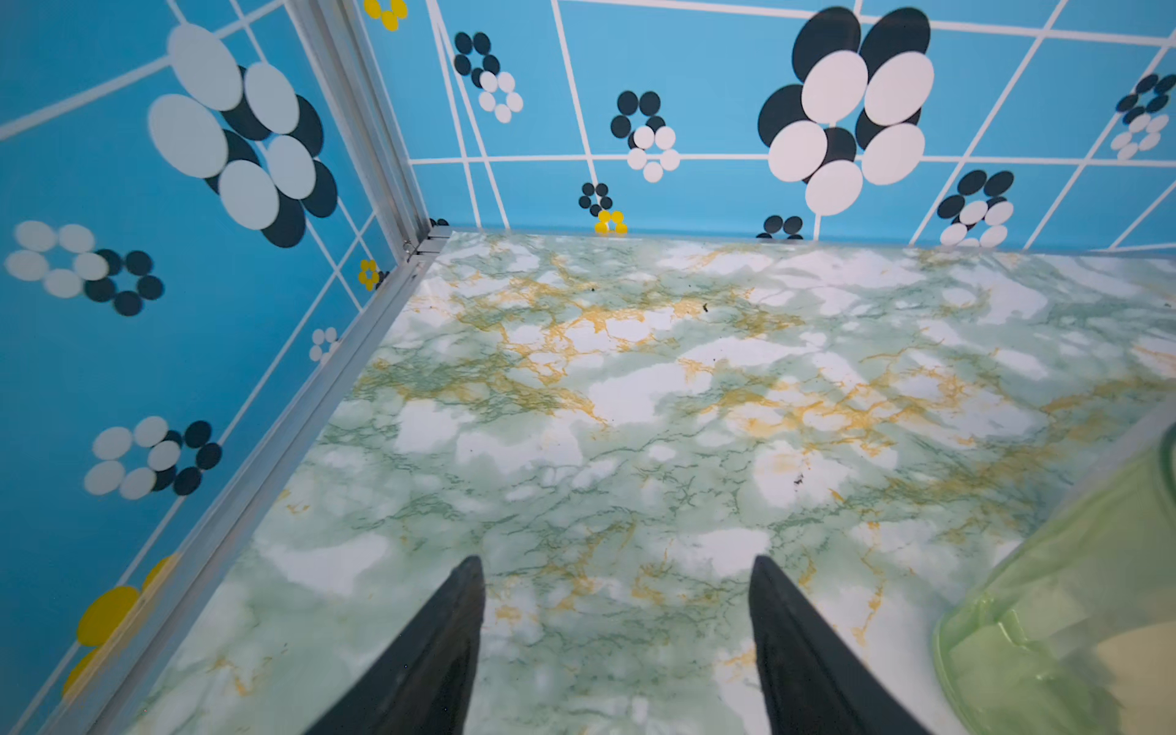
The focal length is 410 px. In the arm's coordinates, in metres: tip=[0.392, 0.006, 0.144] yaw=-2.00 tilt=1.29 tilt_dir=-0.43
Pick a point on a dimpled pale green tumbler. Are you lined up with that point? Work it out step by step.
Dimpled pale green tumbler: at (1055, 644)
Going straight down, the gripper lands at: (610, 697)
Offset right in the picture ≈ 0.157 m
Offset up in the picture ≈ 0.003 m
Picture right, in the arm's axes = (cos(yaw), sin(yaw)) = (cos(-2.00), sin(-2.00)) = (-0.416, -0.909)
Picture up, in the arm's axes = (-sin(yaw), cos(yaw)) = (0.909, -0.416)
Move = offset right × picture right + offset up × picture up = 0.157 × (-0.416, -0.909) + 0.003 × (0.909, -0.416) = (-0.063, -0.144) m
New position = tip + move = (0.392, 0.006) + (-0.063, -0.144) = (0.329, -0.138) m
Length of the move = √((-0.063)² + (-0.144)²) = 0.157 m
Lined up (within 0.02 m)? 0.157 ≥ 0.02, so no
